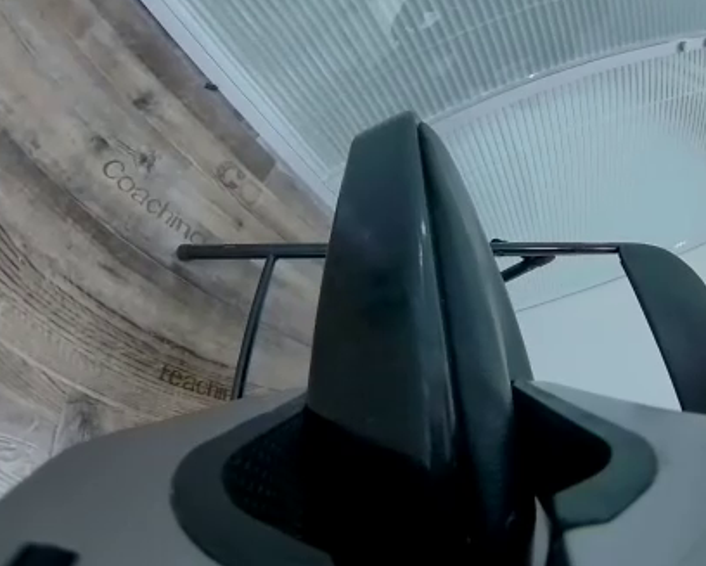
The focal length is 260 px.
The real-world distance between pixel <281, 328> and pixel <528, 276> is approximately 101.6 cm.
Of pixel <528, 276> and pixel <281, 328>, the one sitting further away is pixel <528, 276>.
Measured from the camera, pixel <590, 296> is 99.9 cm away.
